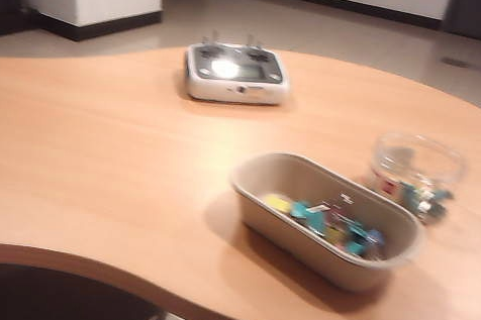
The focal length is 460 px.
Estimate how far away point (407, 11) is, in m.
4.53
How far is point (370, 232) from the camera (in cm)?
45.2
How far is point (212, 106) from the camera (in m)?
0.74
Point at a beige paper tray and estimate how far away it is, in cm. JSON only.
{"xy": [290, 175], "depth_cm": 51.9}
